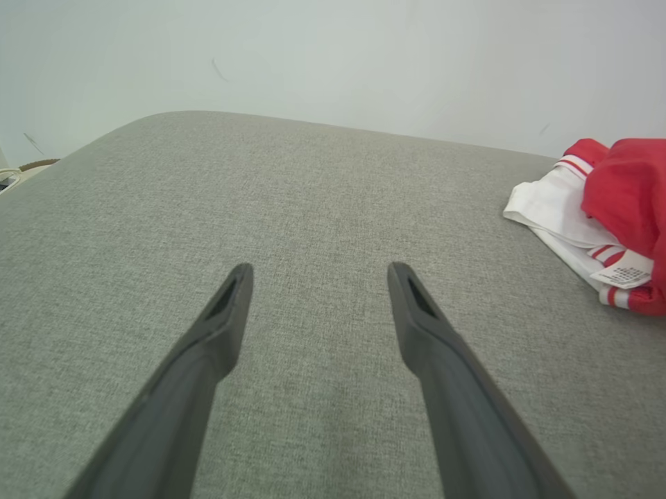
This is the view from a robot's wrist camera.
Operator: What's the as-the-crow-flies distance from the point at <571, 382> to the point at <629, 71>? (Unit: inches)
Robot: 23.3 inches
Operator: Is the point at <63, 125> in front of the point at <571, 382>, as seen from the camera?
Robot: No.
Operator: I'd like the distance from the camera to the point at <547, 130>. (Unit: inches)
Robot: Looks like 22.7 inches.
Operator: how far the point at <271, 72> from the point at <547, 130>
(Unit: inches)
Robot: Best guess: 18.7 inches.
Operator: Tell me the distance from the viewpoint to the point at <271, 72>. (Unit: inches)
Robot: About 22.1 inches from the camera.
